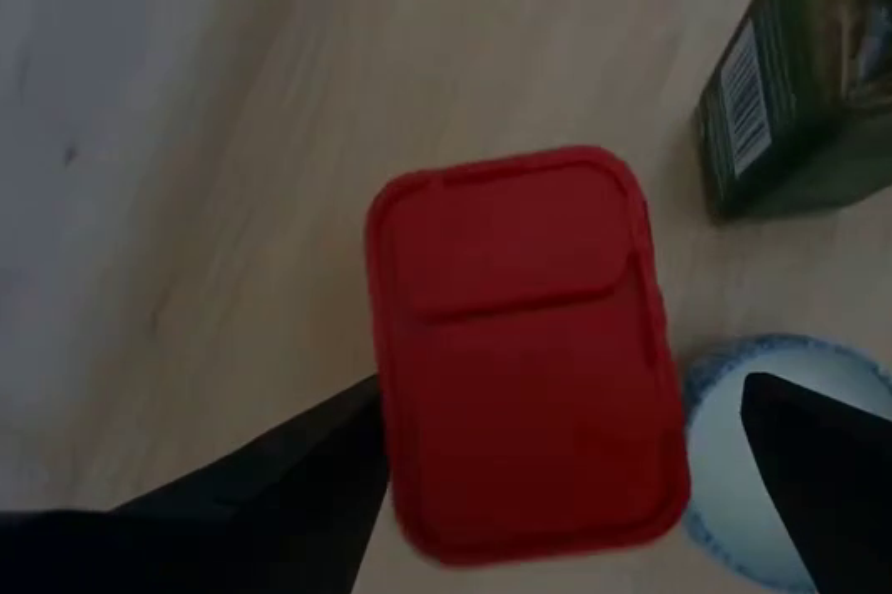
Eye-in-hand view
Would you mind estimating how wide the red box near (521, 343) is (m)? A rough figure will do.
0.04 m
